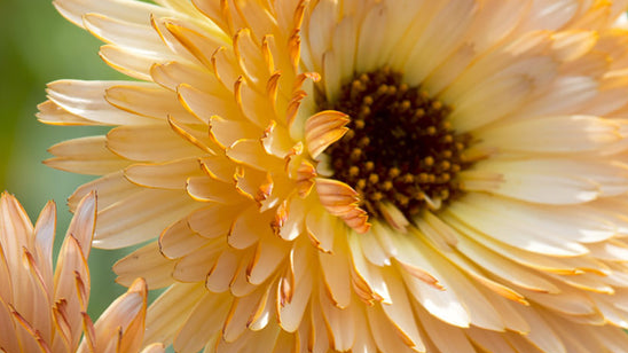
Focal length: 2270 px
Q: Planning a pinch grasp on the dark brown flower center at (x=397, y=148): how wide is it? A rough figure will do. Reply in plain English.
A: Just about 16mm.
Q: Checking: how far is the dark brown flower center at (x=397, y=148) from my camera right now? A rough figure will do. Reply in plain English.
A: 242mm.
